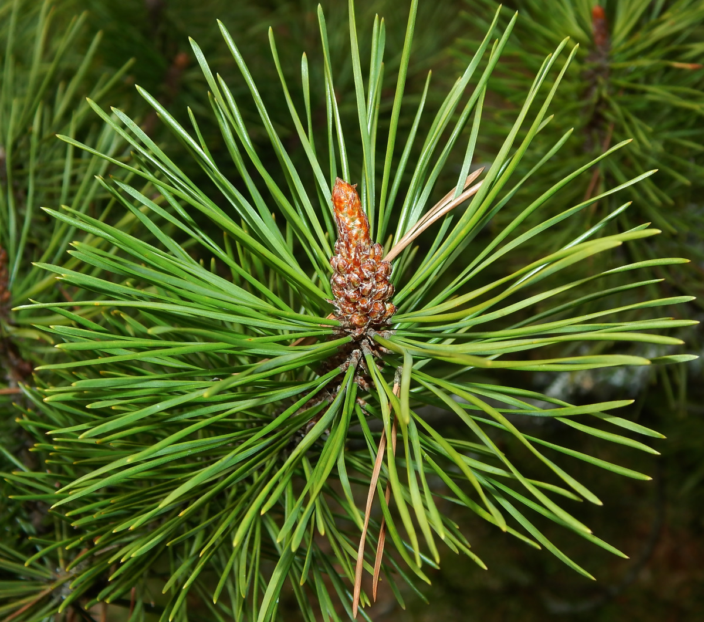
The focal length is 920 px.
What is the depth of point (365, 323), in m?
0.199
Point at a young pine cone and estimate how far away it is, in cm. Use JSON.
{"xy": [358, 266], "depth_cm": 19.5}
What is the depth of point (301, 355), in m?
0.185
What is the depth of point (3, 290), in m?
0.244
